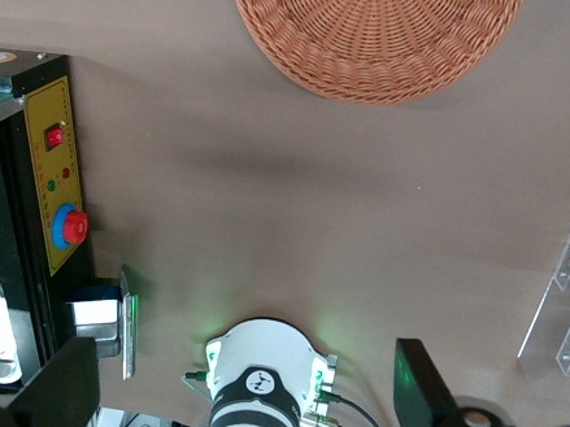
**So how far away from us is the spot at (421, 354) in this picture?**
13.7 cm

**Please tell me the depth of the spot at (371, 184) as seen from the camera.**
63.9 cm

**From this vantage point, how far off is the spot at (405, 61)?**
53.7 cm

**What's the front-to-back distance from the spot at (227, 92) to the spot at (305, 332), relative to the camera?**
17.8 cm

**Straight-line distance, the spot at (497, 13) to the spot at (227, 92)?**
30.7 cm

